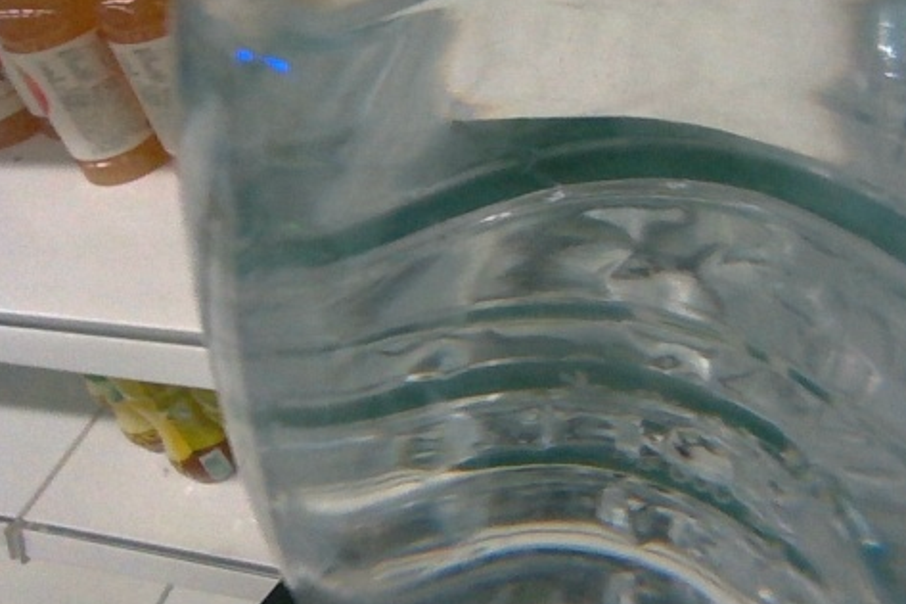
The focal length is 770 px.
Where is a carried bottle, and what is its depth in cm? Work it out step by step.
Pixel: (35, 4)
Edge pixels: (9, 51), (92, 0)
Span in the image = √((92 − 9)² + (51 − 0)²) = 97 px
Real span ≈ 5.9 cm
Distance from the camera = focal length × real span / span in the image = 770 × 5.9 / 97 = 46.8 cm
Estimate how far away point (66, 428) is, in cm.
74.3
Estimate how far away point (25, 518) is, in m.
0.675
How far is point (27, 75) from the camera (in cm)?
47.9
